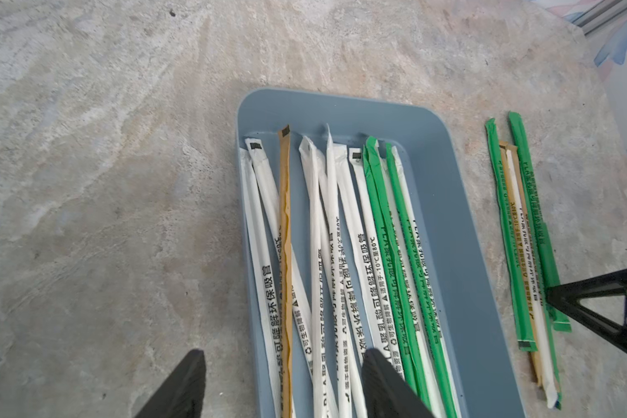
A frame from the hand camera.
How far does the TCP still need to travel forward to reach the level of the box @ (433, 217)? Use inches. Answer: 6 inches
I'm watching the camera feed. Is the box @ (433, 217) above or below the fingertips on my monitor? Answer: above
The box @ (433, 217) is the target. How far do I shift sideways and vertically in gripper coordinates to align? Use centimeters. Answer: right: 13 centimeters, down: 3 centimeters
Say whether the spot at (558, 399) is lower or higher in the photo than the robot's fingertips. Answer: lower
